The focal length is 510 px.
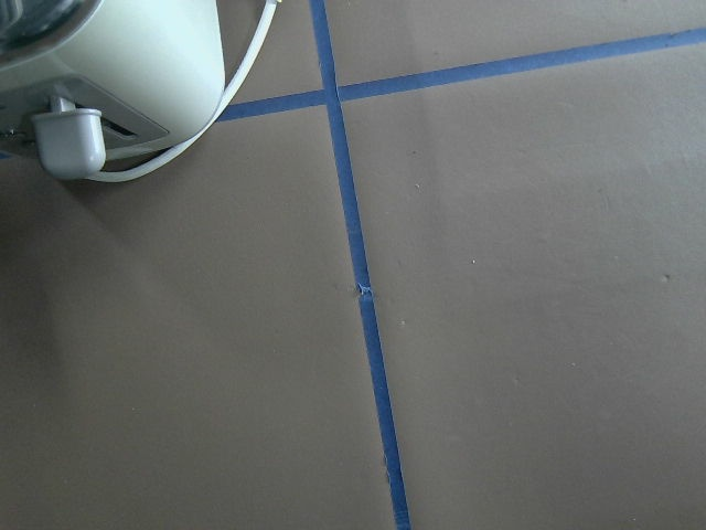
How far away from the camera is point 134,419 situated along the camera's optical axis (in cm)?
35.4

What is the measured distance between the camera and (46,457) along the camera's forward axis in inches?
13.96

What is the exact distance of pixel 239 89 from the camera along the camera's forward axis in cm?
34.7

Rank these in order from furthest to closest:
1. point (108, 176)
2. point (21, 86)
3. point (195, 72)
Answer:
point (108, 176) > point (195, 72) > point (21, 86)

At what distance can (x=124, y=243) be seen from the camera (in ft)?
1.148

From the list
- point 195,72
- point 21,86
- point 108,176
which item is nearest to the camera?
point 21,86

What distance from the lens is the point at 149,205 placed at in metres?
0.349

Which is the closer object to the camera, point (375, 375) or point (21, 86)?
point (21, 86)

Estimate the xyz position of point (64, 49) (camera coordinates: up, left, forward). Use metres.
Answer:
(0.077, 0.102, 0.181)

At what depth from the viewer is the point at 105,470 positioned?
1.165 feet

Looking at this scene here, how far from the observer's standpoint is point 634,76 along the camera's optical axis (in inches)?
13.67

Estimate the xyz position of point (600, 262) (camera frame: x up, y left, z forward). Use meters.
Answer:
(0.004, -0.169, 0.351)

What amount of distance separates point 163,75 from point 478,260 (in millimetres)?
223

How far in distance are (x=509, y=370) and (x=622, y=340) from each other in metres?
0.081

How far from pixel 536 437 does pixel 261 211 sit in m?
0.245

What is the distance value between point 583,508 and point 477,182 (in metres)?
0.238

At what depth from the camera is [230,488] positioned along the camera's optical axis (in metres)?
0.356

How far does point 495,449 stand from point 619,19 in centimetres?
30.5

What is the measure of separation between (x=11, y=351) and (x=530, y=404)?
359 mm

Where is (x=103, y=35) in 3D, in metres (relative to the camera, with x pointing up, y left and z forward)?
(0.086, 0.093, 0.190)

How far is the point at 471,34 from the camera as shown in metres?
0.346

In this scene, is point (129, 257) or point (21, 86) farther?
point (129, 257)
